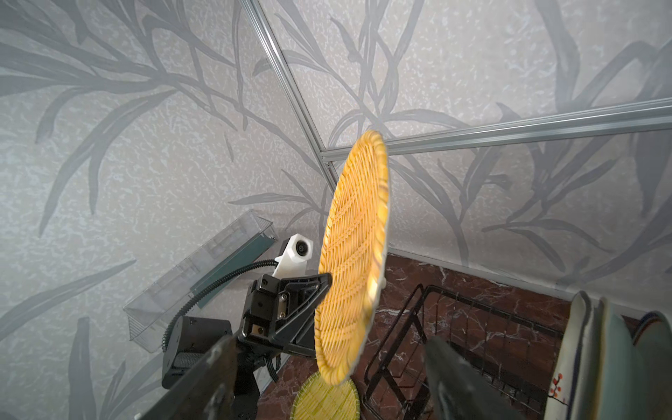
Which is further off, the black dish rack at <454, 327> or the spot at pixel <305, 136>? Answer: The spot at pixel <305, 136> sits farther back.
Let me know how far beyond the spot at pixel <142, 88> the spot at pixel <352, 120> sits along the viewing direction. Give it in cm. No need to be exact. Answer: 15 centimetres.
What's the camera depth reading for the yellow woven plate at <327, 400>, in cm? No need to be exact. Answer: The yellow woven plate at <327, 400> sits about 58 centimetres away.
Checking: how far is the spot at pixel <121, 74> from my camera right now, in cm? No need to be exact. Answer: It's 50 centimetres away.
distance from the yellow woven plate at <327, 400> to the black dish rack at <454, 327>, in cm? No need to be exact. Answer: Roughly 35 centimetres in a straight line.
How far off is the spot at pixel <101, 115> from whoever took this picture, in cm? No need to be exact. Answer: Its depth is about 48 centimetres.
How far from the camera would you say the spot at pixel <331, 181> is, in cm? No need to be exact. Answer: 86 centimetres from the camera.
